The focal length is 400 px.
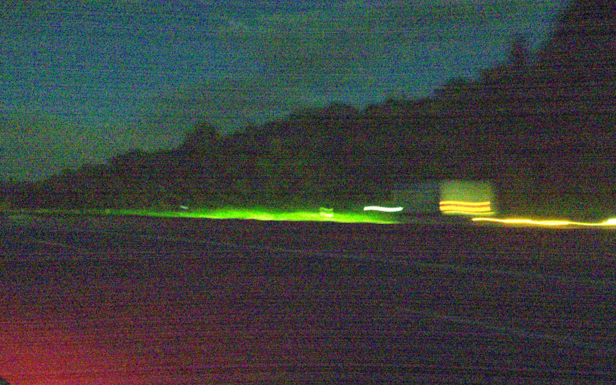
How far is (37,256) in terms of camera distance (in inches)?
497

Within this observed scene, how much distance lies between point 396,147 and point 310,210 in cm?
1260

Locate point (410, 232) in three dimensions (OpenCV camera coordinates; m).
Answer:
(2.80, 1.06, 10.76)

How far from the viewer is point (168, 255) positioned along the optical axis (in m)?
11.9

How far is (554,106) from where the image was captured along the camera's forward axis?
26.6 metres

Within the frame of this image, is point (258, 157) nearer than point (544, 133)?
No

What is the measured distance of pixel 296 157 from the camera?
161 feet

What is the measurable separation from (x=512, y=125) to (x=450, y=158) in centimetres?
524

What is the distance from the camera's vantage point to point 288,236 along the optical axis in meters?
14.0

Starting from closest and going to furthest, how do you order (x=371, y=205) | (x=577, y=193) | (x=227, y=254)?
1. (x=227, y=254)
2. (x=577, y=193)
3. (x=371, y=205)

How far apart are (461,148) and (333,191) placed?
50.6 feet

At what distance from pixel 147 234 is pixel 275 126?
29.3 metres

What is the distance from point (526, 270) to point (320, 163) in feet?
114

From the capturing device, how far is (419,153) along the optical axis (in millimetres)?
37064

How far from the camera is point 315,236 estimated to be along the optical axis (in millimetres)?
13108

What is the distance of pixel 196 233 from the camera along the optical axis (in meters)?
17.9

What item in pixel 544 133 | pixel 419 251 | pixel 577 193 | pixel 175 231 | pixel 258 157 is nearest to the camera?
pixel 419 251

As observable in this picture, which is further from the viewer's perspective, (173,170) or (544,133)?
(173,170)

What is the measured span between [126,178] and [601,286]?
74481 mm

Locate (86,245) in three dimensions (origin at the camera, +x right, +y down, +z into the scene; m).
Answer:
(-8.77, 2.03, 16.09)

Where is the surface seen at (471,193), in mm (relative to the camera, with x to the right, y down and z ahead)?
(9053, 46, 21606)

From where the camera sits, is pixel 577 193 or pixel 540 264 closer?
pixel 540 264

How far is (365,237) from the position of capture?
462 inches
